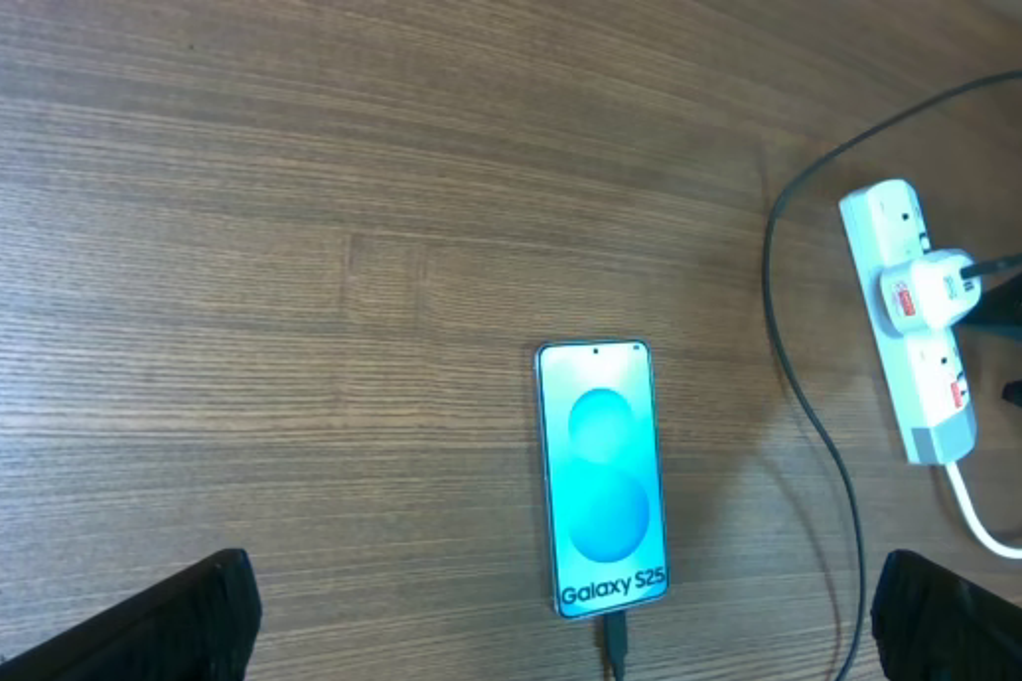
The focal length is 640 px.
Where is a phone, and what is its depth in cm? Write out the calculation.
Location: (596, 391)
Opposite edges: (591, 342), (614, 608)
Apparent size = √((614 − 591)² + (608 − 342)²) = 267 px
True size ≈ 14.5 cm
Distance = focal length × true size ÷ apparent size = 640 × 14.5 ÷ 267 = 34.8 cm
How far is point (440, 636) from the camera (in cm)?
31.3
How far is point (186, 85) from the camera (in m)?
0.284
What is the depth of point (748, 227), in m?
0.423
